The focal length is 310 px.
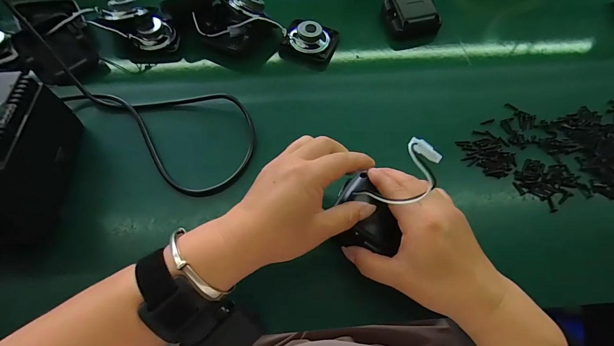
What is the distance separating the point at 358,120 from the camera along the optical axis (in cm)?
39.0

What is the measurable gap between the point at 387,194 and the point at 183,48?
34.5 centimetres

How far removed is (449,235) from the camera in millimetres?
230

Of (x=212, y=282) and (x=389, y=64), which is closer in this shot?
(x=212, y=282)

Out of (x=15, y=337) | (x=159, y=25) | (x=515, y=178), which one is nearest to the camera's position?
(x=15, y=337)

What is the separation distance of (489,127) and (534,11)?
0.808m

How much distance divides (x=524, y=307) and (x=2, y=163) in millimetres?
423

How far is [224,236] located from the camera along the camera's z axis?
0.218 metres

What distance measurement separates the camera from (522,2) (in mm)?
916

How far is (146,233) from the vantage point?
1.017 feet

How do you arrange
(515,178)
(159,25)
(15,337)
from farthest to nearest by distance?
1. (159,25)
2. (515,178)
3. (15,337)

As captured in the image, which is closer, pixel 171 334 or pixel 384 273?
pixel 171 334

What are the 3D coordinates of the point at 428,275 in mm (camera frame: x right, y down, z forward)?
(91, 76, 232)

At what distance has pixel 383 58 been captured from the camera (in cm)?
43.0

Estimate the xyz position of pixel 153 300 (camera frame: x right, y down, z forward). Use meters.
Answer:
(-0.097, 0.081, 0.198)

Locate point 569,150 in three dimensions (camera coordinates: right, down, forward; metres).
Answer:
(0.309, -0.027, 0.366)

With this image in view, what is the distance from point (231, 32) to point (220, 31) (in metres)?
0.014

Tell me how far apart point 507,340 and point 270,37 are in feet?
1.343

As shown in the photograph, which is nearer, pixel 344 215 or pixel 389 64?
pixel 344 215

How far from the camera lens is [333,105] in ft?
1.297

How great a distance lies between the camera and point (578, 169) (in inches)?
13.91

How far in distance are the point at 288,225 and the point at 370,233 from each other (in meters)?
0.088

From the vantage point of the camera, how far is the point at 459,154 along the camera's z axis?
14.10 inches
